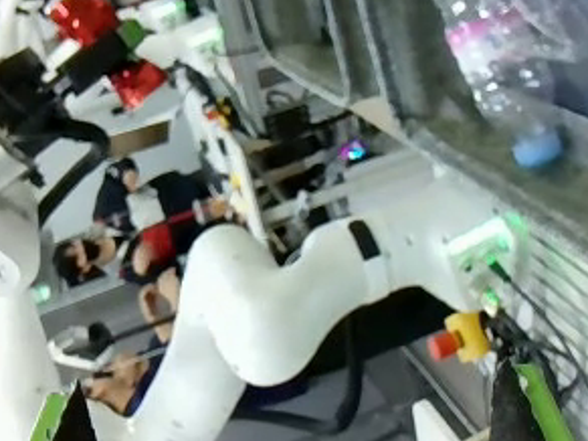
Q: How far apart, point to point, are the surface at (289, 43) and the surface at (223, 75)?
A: Around 60.0 inches.
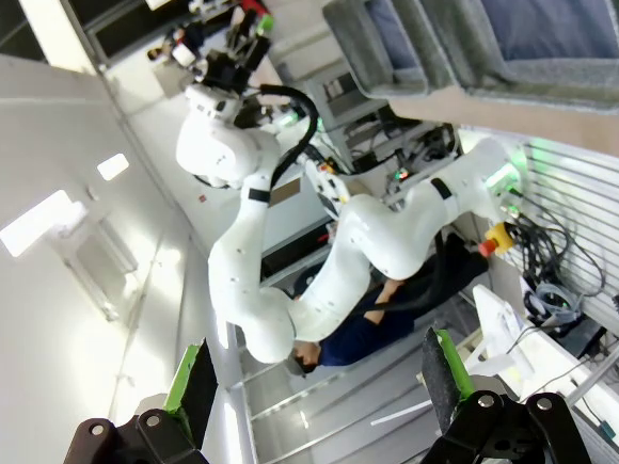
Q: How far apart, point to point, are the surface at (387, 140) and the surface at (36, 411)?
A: Around 99.7 inches.
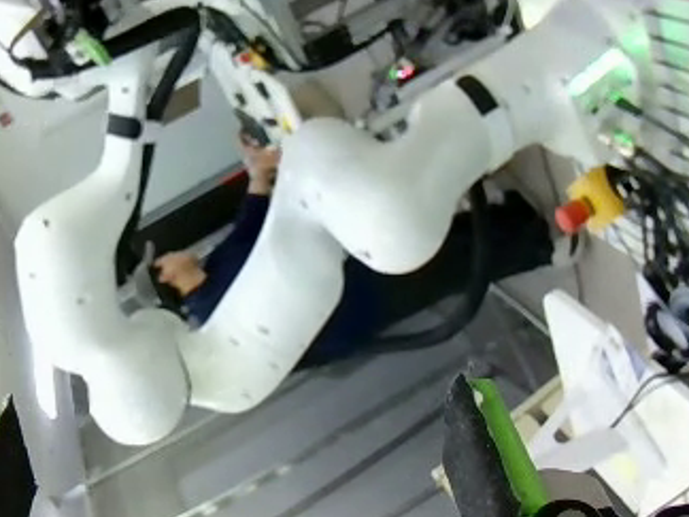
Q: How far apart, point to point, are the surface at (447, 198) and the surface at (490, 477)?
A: Around 27.1 inches.
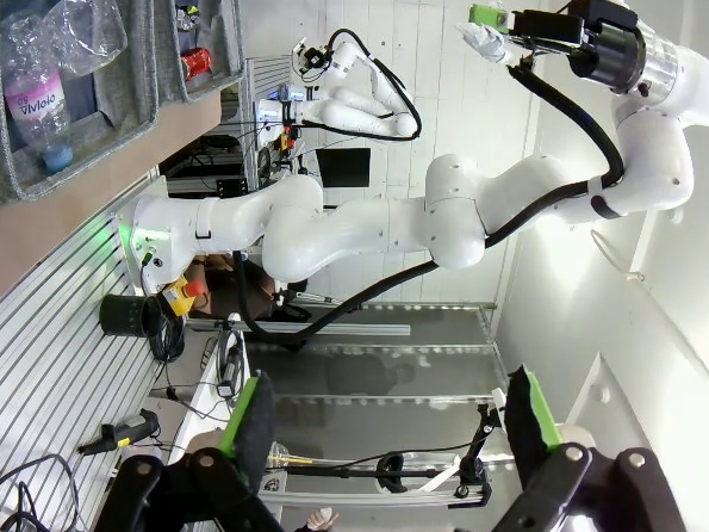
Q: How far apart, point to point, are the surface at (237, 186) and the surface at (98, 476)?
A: Around 59.6 inches.
